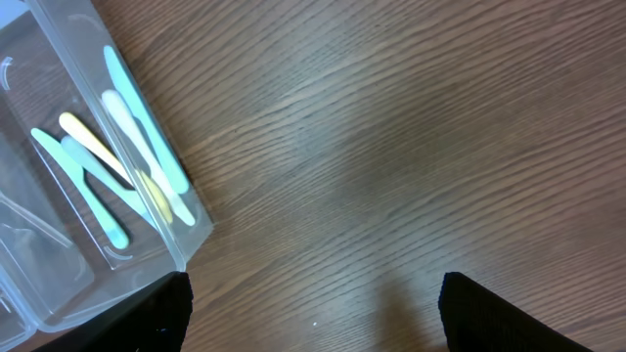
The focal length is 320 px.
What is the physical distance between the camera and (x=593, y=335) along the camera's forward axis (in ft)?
1.170

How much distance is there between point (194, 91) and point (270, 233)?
18.2 centimetres

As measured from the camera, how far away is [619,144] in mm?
309

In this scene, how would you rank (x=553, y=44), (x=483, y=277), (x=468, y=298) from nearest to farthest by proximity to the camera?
(x=468, y=298)
(x=553, y=44)
(x=483, y=277)

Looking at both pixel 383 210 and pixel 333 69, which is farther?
pixel 383 210

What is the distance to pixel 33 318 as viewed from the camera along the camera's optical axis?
31.9 centimetres

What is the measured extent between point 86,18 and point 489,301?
0.407 m

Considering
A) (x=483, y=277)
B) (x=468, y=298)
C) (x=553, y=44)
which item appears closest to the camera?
(x=468, y=298)

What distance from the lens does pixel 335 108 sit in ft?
1.094

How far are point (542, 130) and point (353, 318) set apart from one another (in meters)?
0.293

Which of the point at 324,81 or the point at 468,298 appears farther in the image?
the point at 324,81

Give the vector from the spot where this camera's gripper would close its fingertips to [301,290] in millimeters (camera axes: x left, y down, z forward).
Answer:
(10, 108, 293)

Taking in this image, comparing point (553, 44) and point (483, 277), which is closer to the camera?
point (553, 44)

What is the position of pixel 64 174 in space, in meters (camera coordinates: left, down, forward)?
(0.303, 0.000, 0.387)

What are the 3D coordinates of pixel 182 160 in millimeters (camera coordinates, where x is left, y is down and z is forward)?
(148, -16, 368)

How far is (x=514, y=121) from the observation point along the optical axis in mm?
316

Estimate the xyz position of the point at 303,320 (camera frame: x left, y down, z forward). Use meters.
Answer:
(0.008, 0.183, 0.397)

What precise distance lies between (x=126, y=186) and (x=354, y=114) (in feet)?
0.913

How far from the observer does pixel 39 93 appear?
1.207 ft

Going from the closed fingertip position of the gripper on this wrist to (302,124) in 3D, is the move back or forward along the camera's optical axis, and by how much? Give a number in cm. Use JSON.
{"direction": "forward", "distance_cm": 24.7}

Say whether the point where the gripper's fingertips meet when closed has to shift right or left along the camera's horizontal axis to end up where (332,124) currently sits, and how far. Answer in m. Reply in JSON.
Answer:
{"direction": "right", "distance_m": 0.023}

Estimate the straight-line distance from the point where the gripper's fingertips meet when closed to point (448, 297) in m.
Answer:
0.040

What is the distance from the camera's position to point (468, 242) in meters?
0.350

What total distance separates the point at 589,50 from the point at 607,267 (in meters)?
0.228

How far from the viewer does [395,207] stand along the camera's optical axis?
35.0 centimetres

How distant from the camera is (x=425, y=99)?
1.052 ft

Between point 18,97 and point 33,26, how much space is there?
0.282 feet
